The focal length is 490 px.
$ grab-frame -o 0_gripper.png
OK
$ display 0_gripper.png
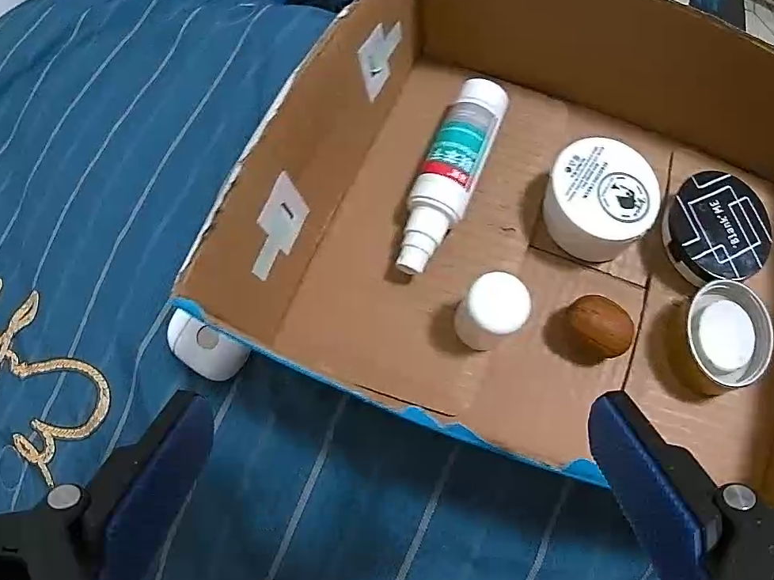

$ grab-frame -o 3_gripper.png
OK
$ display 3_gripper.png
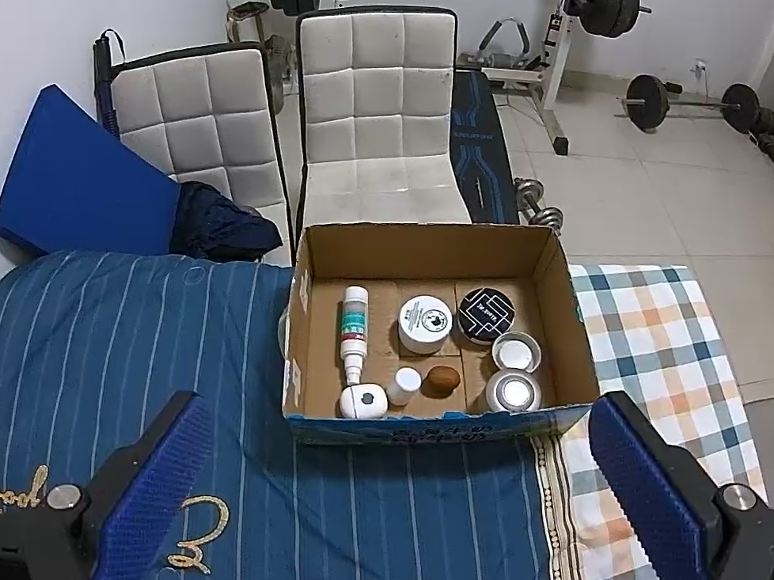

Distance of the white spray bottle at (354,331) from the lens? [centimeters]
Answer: Along the camera's viewing axis, the white spray bottle at (354,331) is 60.5 centimetres out.
